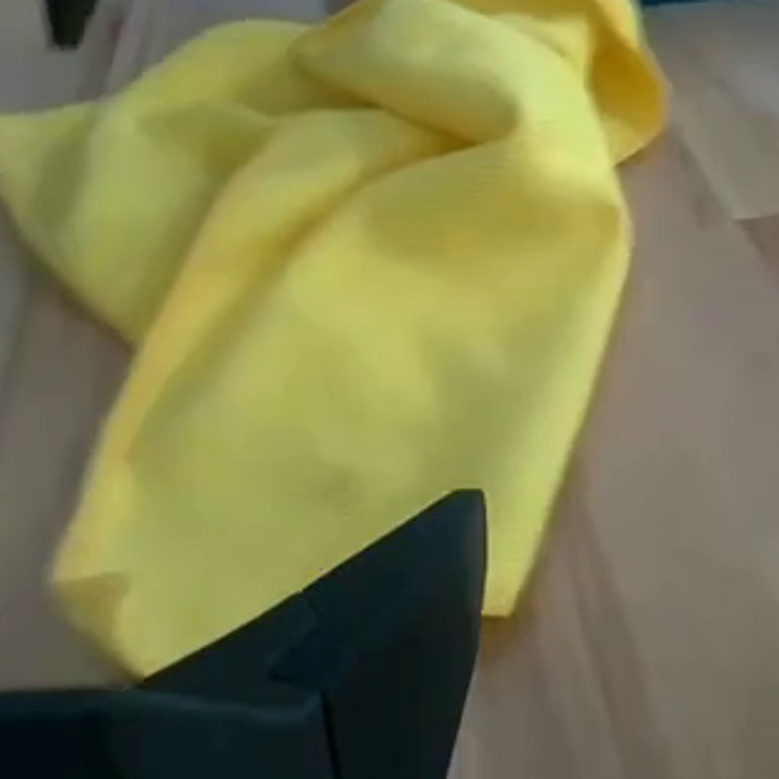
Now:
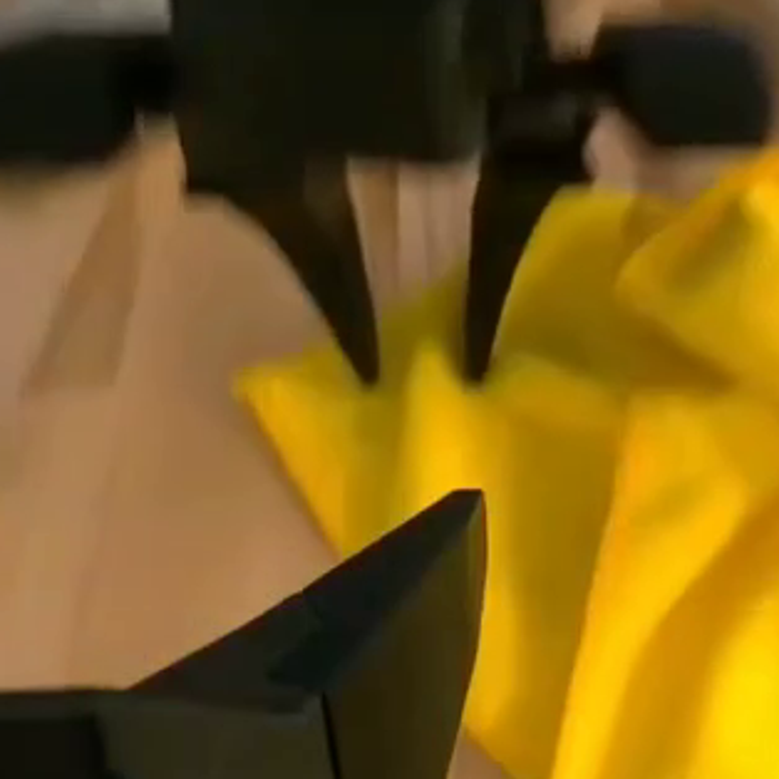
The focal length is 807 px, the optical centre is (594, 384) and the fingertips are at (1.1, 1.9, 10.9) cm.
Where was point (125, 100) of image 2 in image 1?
out of view
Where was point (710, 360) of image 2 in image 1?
[356, 91]
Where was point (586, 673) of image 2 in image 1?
[201, 267]
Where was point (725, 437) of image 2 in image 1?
[354, 131]
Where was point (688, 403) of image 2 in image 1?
[330, 114]
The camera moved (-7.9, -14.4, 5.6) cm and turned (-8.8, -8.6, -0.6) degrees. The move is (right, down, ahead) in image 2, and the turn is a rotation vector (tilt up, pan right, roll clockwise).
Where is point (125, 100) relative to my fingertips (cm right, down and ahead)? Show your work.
In image 1: out of view, so can't triangulate
Estimated depth ~ 18.7 cm
Right of the camera ~ -11.0 cm
Down from the camera ~ -6.7 cm
From the fingertips = (right, down, depth) - fingertips = (-11.0, -6.7, 18.7) - (1.1, 1.9, 10.9) = (-12.1, -8.6, 7.8) cm
Between the fingers? no
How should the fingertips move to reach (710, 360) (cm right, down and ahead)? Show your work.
In image 1: (356, 91)
Lens distortion: small
With the camera's turn undone = (356, 91) rotated by (8.8, 8.6, 0.6) degrees = (475, -48)
Disparity in y = -48 - 360 = -408 px
Pixels from centre = -48 - 384 = -432 px
Depth = (focal length * move down - pixels from centre * move ahead) / disparity = (807 * (-14.4) - (-432) * 5.6) / (-408) = (-11620.8 - (-2419.2)) / (-408) = -9201.6 / (-408) = 22.6 cm
Right of the camera = (x - centre x) * depth / focal length = (710 - 594) * 22.6 / 807 = 3.2 cm
Down from the camera = (y - centre y) * depth / focal length = (360 - 384) * 22.6 / 807 = -0.7 cm
From the fingertips = (right, down, depth) - fingertips = (3.2, -0.7, 22.6) - (1.1, 1.9, 10.9) = (2.1, -2.6, 11.7) cm
Between the fingers? no
